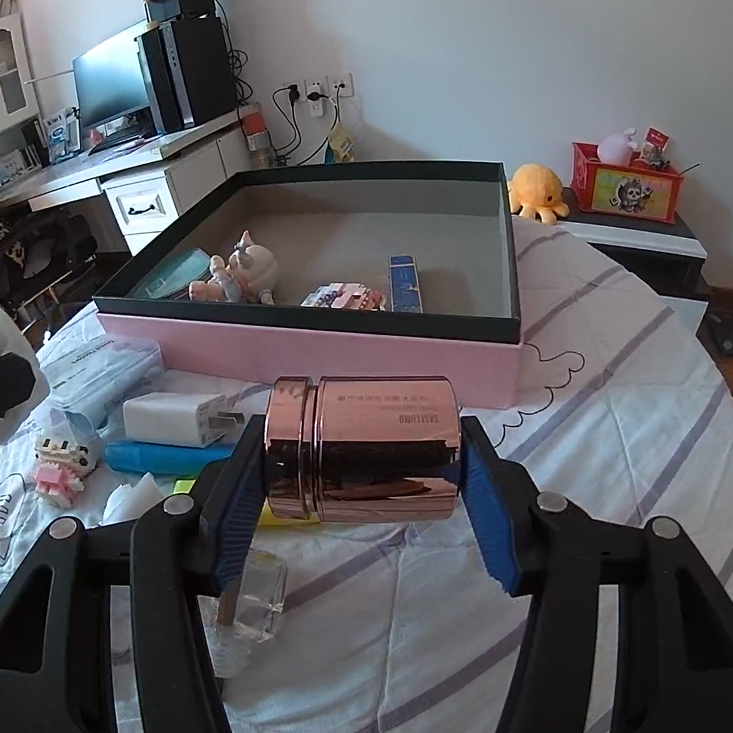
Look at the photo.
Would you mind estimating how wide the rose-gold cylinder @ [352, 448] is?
5.0 centimetres
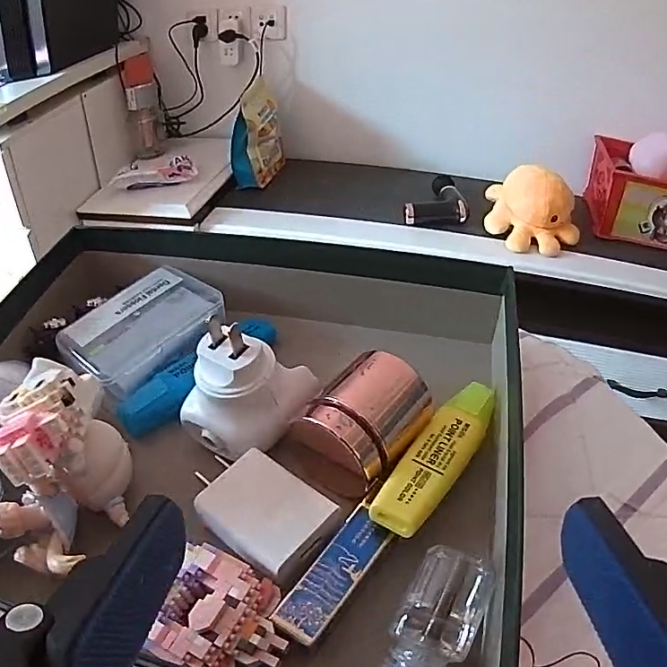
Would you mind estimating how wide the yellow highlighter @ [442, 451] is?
2.5 centimetres
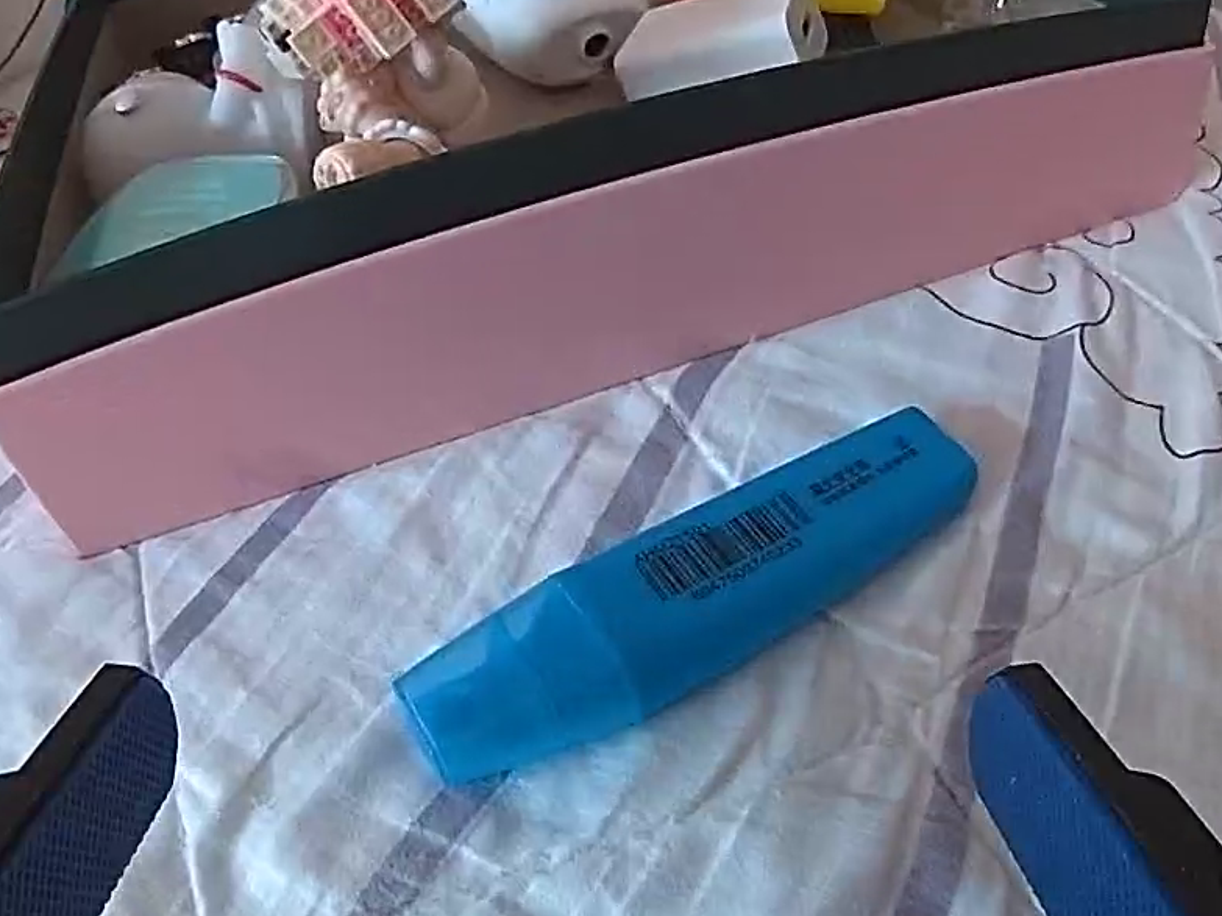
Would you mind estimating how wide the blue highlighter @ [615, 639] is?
2.5 centimetres
